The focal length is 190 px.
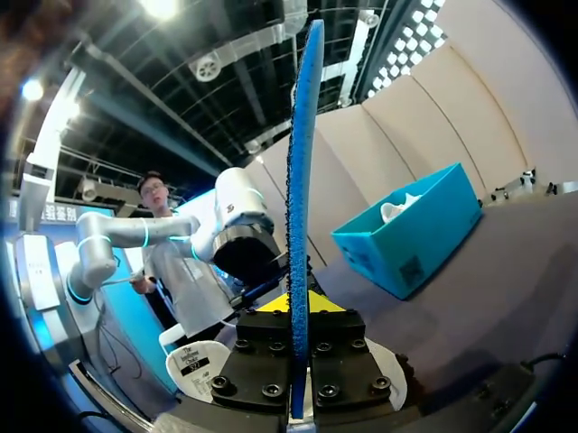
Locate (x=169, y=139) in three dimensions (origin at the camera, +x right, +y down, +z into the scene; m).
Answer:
(-3.455, -2.159, 3.734)

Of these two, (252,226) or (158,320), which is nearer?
(252,226)

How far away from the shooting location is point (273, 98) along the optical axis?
4679mm

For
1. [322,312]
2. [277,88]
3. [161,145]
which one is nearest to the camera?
[322,312]

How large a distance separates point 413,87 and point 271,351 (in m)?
2.59

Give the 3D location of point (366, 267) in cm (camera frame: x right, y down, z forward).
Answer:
(15.1, 10.7, 42.1)

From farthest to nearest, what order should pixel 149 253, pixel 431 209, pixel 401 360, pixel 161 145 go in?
pixel 161 145 → pixel 149 253 → pixel 431 209 → pixel 401 360

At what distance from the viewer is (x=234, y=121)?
4.75 meters

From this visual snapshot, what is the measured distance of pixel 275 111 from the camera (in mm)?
5217

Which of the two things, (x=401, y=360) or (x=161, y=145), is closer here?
(x=401, y=360)

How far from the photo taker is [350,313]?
0.267 ft

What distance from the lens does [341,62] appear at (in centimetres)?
383.6

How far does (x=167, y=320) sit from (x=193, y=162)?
4.23 metres

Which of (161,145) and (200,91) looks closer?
(200,91)

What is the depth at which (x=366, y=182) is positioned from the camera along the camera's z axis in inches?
69.36

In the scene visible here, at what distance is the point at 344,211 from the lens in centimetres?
181.7

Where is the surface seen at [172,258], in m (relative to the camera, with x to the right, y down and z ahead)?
(-0.662, 0.188, 0.804)

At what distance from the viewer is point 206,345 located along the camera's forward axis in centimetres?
14.0

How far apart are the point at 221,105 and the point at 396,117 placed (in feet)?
14.19

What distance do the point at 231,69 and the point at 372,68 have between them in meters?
3.89

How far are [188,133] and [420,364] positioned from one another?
5.82 m

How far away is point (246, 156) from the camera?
5.74 metres

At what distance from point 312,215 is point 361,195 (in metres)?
0.53
